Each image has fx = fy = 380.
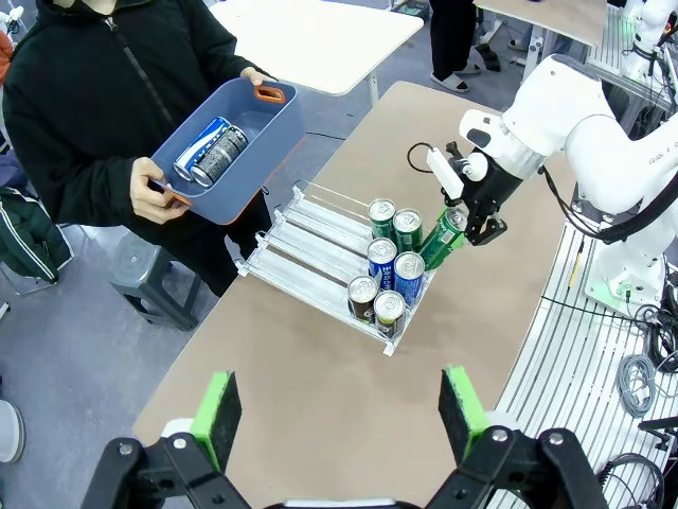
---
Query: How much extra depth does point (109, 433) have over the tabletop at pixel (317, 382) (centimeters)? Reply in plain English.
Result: Roughly 81.9 centimeters farther from the camera.
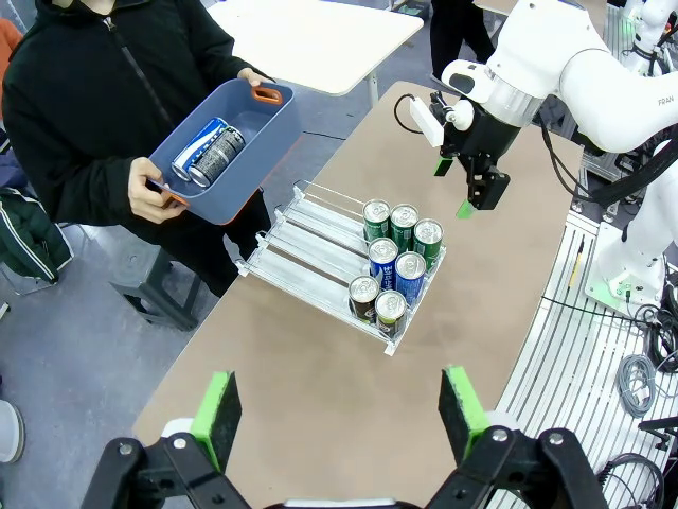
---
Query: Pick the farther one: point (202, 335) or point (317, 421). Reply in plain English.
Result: That would be point (202, 335).
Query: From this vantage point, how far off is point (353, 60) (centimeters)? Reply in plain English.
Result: It's 118.4 centimeters away.
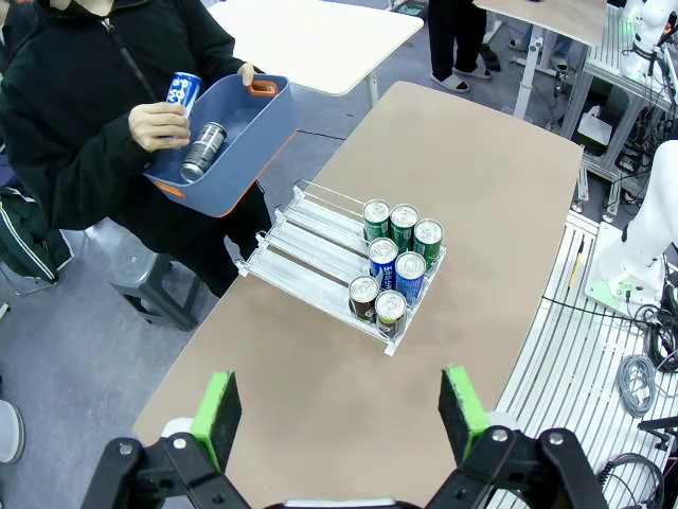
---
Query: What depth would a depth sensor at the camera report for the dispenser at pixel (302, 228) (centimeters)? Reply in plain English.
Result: Looks like 85.8 centimeters.
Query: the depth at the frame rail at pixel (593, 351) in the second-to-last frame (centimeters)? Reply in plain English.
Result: 75.9 centimeters, roughly.
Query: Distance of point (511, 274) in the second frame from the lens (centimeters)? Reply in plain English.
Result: Depth: 74.6 centimeters.
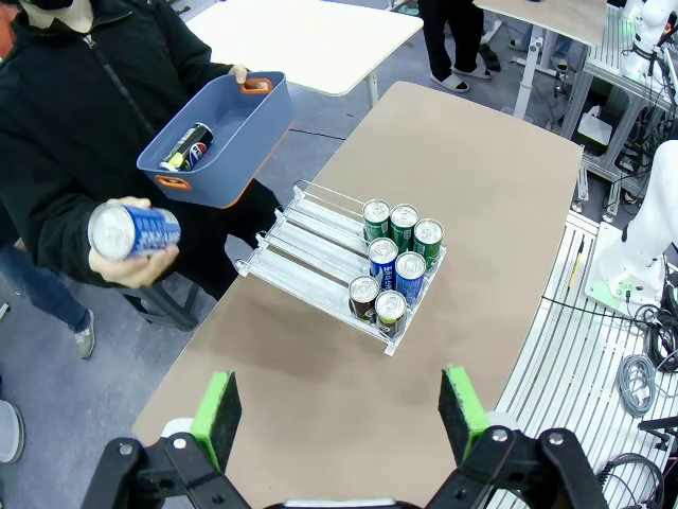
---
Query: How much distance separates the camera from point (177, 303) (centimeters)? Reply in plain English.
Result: 162.5 centimeters from the camera.
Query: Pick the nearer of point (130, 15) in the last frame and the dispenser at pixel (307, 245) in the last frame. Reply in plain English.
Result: It's point (130, 15) in the last frame.
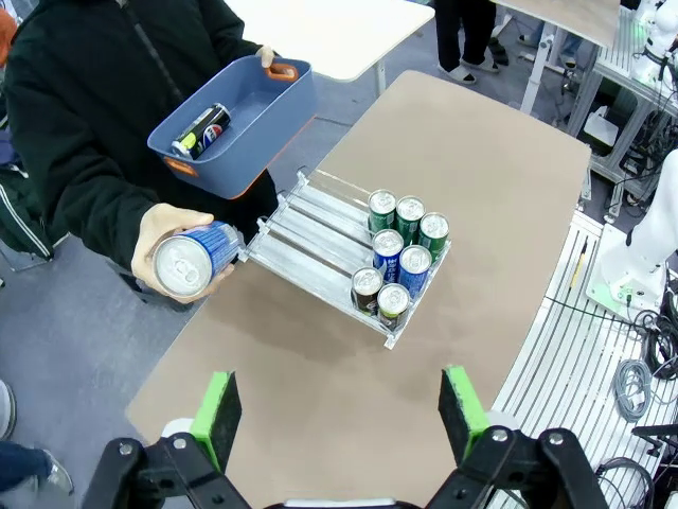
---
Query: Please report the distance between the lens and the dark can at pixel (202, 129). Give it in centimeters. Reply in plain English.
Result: The camera is 61.9 centimeters from the dark can at pixel (202, 129).
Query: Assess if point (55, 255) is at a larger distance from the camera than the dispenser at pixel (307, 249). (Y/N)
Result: Y
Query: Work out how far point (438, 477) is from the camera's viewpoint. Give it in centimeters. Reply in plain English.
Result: 58.0 centimeters.
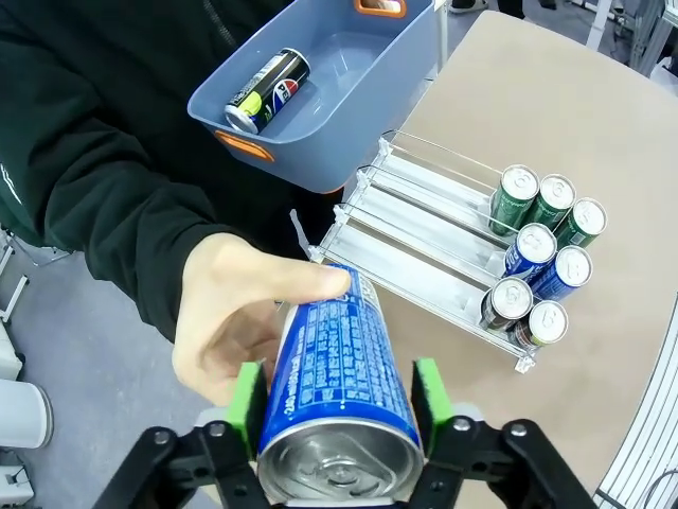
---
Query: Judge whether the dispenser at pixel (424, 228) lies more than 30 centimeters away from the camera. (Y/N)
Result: Y
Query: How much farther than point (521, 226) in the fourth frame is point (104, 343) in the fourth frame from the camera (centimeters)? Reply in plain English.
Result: Approximately 96.5 centimeters.
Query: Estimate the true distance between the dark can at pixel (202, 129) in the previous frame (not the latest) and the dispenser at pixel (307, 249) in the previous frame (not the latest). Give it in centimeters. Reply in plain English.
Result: About 32.6 centimeters, straight-line.
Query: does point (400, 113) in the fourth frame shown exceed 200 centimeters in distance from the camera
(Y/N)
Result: N
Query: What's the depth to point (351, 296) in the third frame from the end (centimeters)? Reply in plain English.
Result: It's about 63.6 centimeters away.
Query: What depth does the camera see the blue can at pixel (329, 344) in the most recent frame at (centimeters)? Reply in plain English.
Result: Maybe 14.2 centimeters.
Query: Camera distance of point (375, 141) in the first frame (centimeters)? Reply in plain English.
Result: I'd estimate 96.8 centimeters.
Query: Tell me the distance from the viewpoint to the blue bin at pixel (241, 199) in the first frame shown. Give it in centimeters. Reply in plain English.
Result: Its depth is about 65.7 centimeters.
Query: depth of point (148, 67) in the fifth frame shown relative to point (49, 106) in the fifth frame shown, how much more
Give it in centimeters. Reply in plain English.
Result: Depth difference is 12.4 centimeters.
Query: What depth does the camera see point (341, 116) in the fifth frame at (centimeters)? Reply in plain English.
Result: Depth: 222.8 centimeters.
